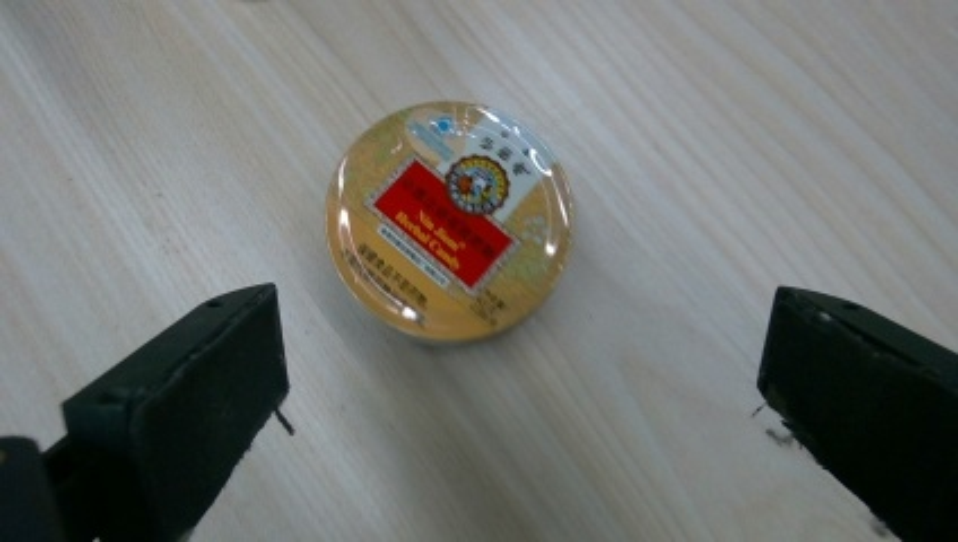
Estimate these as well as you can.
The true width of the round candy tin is 68 mm.
